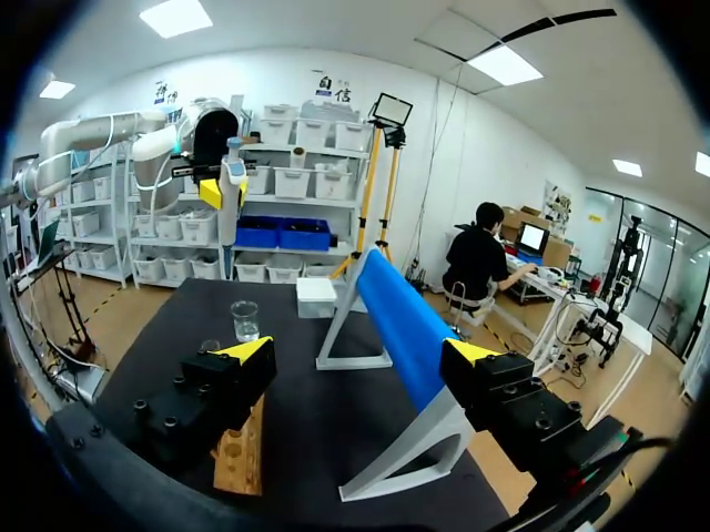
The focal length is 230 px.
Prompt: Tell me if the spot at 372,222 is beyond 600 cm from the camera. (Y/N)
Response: N

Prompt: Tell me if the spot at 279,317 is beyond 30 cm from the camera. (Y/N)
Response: Y

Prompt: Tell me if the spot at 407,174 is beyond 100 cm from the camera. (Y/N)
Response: Y

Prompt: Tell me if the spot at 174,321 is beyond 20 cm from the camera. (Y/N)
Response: Y

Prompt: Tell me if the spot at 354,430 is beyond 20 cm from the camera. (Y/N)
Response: Y

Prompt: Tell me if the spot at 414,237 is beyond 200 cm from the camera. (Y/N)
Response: Y

